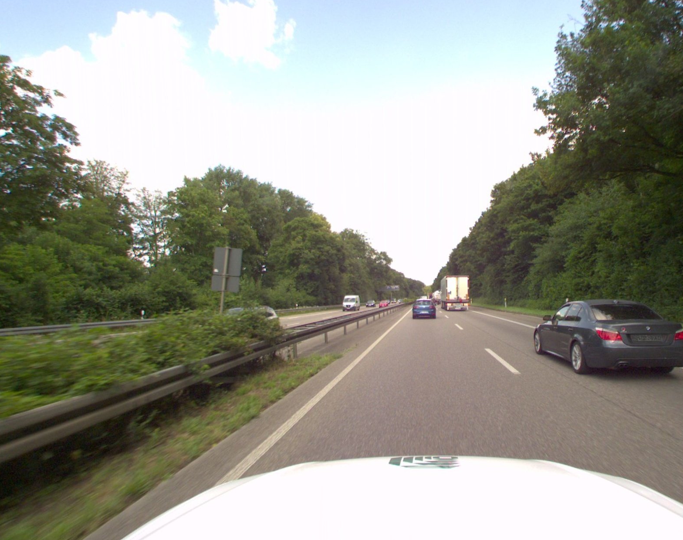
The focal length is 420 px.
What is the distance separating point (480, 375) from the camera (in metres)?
7.74

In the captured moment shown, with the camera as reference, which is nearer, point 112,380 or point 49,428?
point 49,428

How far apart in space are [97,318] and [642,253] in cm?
3267

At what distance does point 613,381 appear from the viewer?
649 centimetres

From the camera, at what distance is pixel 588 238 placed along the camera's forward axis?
27074mm

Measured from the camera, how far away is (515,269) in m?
47.5

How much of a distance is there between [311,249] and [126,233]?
86.5ft

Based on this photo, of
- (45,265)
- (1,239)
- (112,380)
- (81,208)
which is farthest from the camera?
(81,208)

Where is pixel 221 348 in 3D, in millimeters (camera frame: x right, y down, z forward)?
(-1860, 1270, 7234)

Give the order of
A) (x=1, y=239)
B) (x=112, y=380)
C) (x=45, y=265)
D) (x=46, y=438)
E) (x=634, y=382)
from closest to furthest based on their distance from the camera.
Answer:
(x=46, y=438)
(x=112, y=380)
(x=634, y=382)
(x=1, y=239)
(x=45, y=265)

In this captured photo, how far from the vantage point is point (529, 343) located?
40.6 feet

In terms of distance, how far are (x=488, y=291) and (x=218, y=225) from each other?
4875cm

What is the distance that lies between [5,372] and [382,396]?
4.31 meters

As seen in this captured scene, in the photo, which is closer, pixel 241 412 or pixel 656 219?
pixel 241 412

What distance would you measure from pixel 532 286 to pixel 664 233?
22.8 m

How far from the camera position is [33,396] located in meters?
3.82

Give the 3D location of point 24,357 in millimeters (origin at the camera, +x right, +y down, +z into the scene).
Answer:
(-2714, 779, 4262)

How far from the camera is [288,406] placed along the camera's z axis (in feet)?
20.2

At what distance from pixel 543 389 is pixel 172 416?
17.7 ft

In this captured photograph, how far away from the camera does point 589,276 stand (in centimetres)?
2647

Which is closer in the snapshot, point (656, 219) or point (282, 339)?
point (282, 339)

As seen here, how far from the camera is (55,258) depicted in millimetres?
43129

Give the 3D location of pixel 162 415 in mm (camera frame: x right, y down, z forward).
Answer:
(-2185, 1825, 5741)
